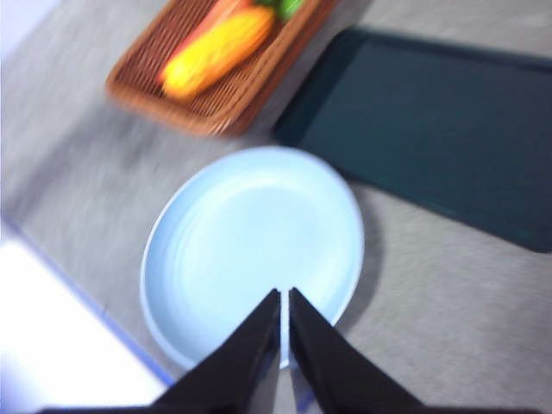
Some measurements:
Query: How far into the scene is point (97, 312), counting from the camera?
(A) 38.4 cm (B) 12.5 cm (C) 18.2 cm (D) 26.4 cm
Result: A
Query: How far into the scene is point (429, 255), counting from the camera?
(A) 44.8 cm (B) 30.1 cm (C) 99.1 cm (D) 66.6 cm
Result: B
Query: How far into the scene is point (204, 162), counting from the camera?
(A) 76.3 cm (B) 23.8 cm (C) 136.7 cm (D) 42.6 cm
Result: D
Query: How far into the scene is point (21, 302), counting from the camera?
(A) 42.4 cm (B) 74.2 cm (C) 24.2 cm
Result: A
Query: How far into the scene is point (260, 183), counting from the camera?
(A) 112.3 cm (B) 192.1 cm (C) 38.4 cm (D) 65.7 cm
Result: C
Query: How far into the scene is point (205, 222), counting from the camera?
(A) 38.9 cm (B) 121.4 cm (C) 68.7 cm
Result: A
